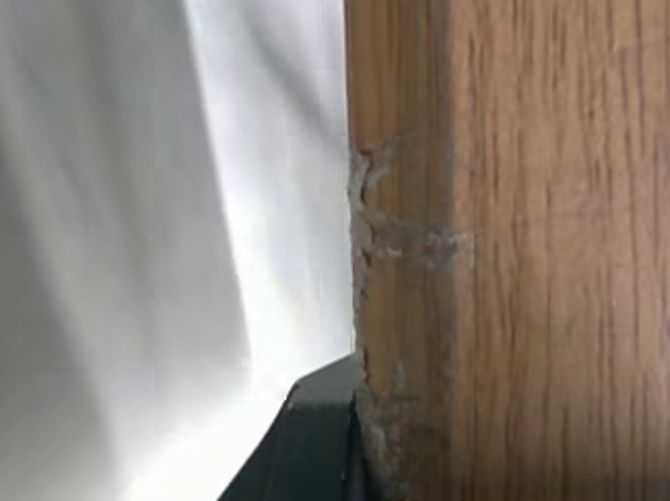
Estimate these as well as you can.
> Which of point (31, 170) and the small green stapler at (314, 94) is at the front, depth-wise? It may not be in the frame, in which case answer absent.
absent
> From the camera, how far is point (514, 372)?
About 0.060 metres
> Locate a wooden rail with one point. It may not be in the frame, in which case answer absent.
(537, 291)
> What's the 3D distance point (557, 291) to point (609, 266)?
About 0.004 metres
